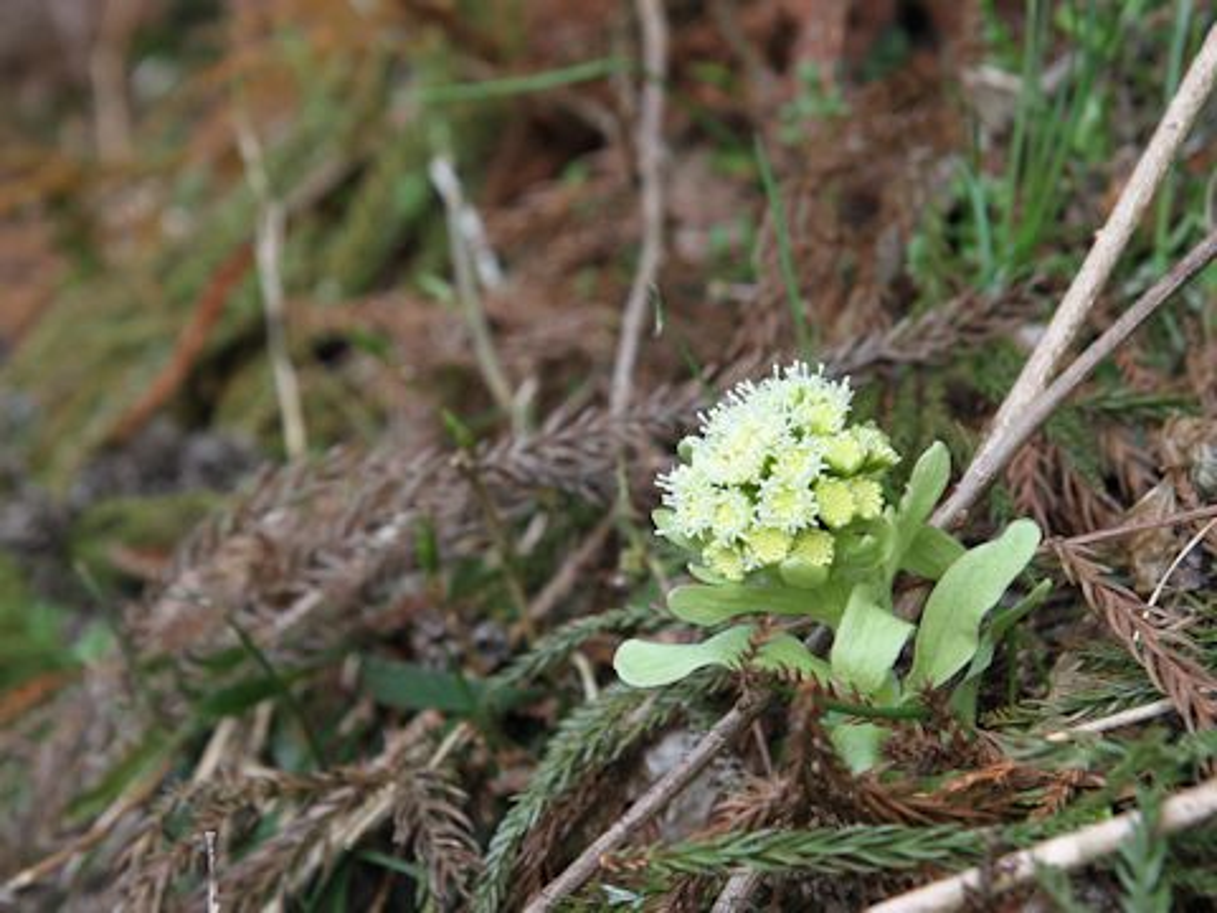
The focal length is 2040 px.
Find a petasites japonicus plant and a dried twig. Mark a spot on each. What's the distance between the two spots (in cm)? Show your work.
Petasites japonicus plant: pixel (822, 556), depth ~ 47.4 cm
Dried twig: pixel (272, 290), depth ~ 90.7 cm
Offset in the image plane ~ 22.2 cm
Depth offset = 90.7 - 47.4 = 43.3 cm
Straight-line distance = sqrt(offset in the image plane**2 + depth offset**2) = sqrt(22.2**2 + 43.3**2) = 48.7 cm
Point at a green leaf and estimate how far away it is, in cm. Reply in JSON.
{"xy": [751, 602], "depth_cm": 49.7}
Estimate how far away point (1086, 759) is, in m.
0.47
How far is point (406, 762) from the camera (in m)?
0.58
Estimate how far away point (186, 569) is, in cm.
67.2
